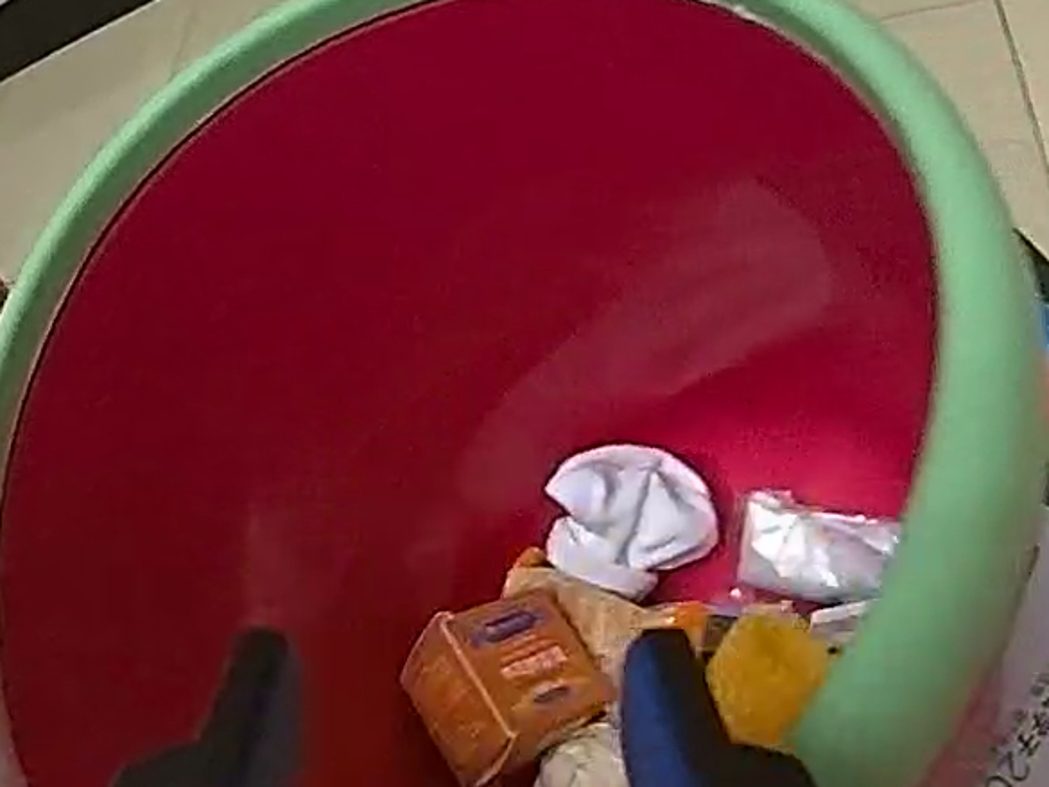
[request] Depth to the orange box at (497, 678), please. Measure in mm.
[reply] 355 millimeters
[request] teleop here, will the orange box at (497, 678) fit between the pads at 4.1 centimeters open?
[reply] no
